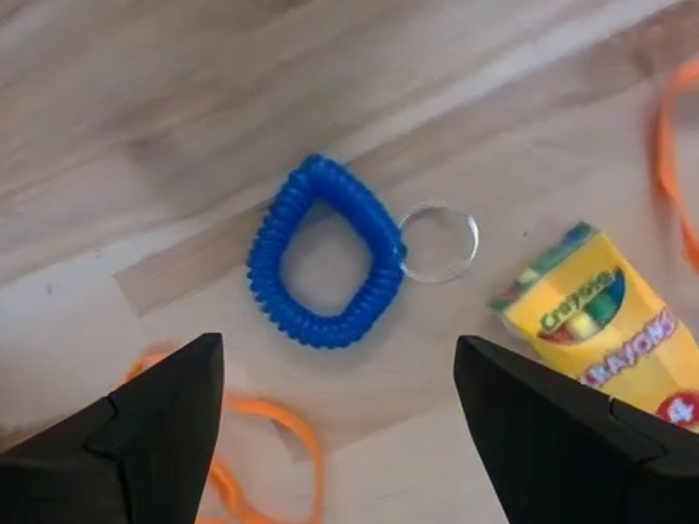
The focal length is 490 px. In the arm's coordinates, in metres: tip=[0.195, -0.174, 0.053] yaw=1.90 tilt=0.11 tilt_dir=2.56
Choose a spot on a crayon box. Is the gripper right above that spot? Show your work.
Crayon box: at (631, 337)
Spot straight below the gripper: (311, 290)
Error right in the image ≈ 0.089 m
Error up in the image ≈ -0.008 m
Image right, in the arm's axes = (cos(yaw), sin(yaw)) = (cos(1.90), sin(1.90)) = (-0.323, 0.946)
Image up, in the arm's axes = (-sin(yaw), cos(yaw)) = (-0.946, -0.323)
Move = error right × image right + error up × image up = 0.089 × (-0.323, 0.946) + (-0.008) × (-0.946, -0.323) = (-0.021, 0.087) m
New position = tip + move = (0.195, -0.174) + (-0.021, 0.087) = (0.174, -0.087) m
Distance to move = √((-0.021)² + 0.087²) = 0.089 m
Lined up (within 0.02 m)? 0.089 ≥ 0.02, so no
